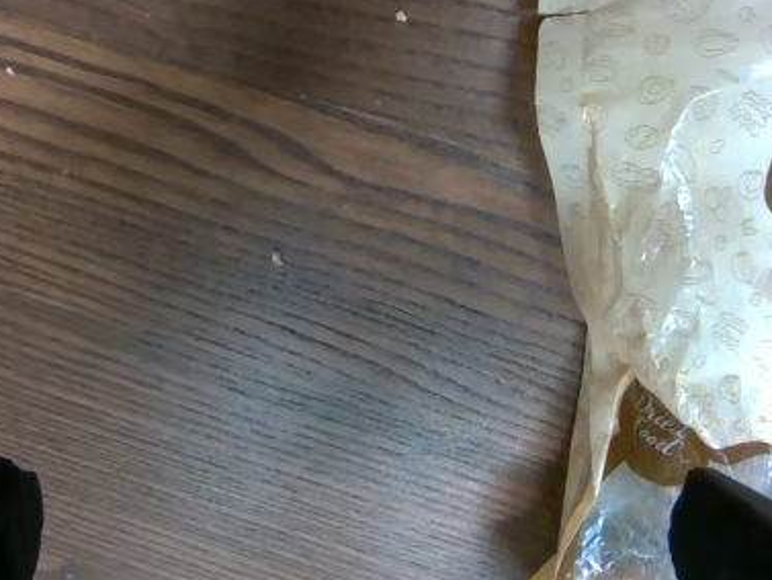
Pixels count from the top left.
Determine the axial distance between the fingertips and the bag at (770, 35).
Around 1.8 inches to go.
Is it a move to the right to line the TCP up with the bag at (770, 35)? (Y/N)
Y
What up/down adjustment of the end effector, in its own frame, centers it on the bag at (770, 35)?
Shift 2.3 inches up.
